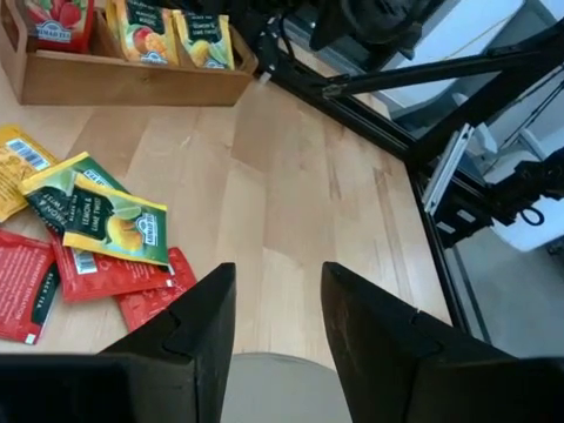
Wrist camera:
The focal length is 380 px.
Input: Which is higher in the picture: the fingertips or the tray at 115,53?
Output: The tray at 115,53.
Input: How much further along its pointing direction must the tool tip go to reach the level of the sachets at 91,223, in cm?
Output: 15.0
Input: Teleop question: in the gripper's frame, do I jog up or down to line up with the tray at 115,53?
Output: up
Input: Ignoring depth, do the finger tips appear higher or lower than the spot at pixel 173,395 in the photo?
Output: Higher.
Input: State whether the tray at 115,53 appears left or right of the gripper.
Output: left
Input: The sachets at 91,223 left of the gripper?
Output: Yep.
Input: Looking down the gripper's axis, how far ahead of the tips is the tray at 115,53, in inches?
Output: 11.1
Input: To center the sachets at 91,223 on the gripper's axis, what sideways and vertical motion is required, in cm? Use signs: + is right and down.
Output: (-12.0, 4.0)
